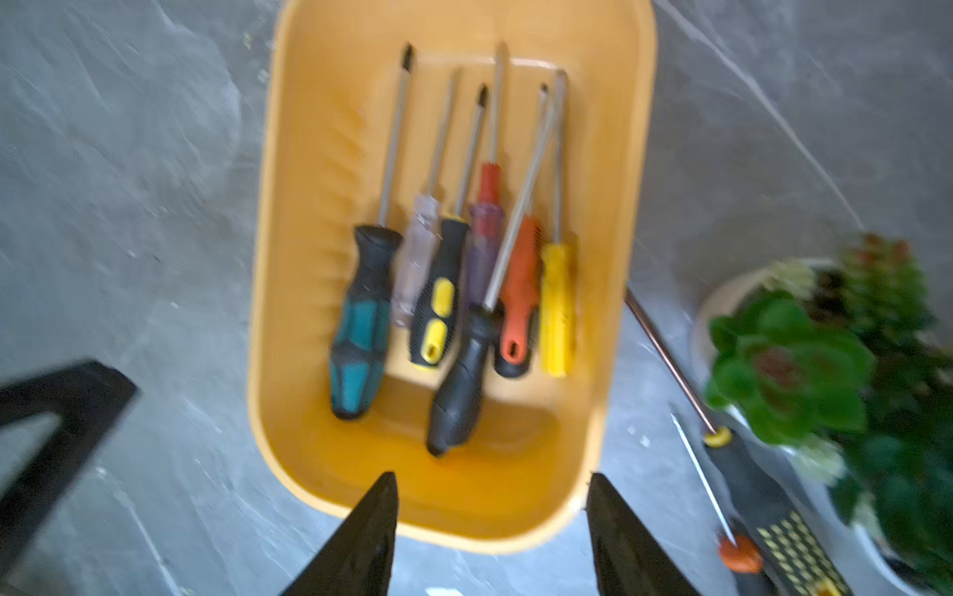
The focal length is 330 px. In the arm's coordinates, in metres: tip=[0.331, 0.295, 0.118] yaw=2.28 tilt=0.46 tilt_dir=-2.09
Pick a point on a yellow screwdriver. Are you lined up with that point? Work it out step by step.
Yellow screwdriver: at (557, 309)
Where the gripper would land: (511, 379)
Gap right in the picture ≈ 0.026 m
Gap up in the picture ≈ 0.042 m
Picture right, in the arm's axes = (cos(yaw), sin(yaw)) = (cos(2.28), sin(2.28)) = (-0.651, 0.759)
Picture up, in the arm's axes = (-sin(yaw), cos(yaw)) = (-0.759, -0.651)
Move = gap right * picture right + gap up * picture up = 0.026 * (-0.651, 0.759) + 0.042 * (-0.759, -0.651) = (-0.049, -0.008) m
Goal = tip + move = (0.331, 0.295) + (-0.049, -0.008) = (0.282, 0.287) m
Length of the move = sqrt((-0.049)^2 + (-0.008)^2) = 0.050 m
Lined up (within 0.02 m)? 0.050 >= 0.02, so no
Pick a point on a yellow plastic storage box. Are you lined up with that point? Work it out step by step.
Yellow plastic storage box: at (484, 499)
Where the gripper would land: (511, 379)
Gap right in the picture ≈ -0.011 m
Gap up in the picture ≈ -0.051 m
Picture right, in the arm's axes = (cos(yaw), sin(yaw)) = (cos(2.28), sin(2.28)) = (-0.651, 0.759)
Picture up, in the arm's axes = (-sin(yaw), cos(yaw)) = (-0.759, -0.651)
Move = gap right * picture right + gap up * picture up = -0.011 * (-0.651, 0.759) + (-0.051) * (-0.759, -0.651) = (0.046, 0.025) m
Goal = tip + move = (0.331, 0.295) + (0.046, 0.025) = (0.377, 0.320) m
Length of the move = sqrt(0.046^2 + 0.025^2) = 0.052 m
Lined up (within 0.02 m)? 0.052 >= 0.02, so no
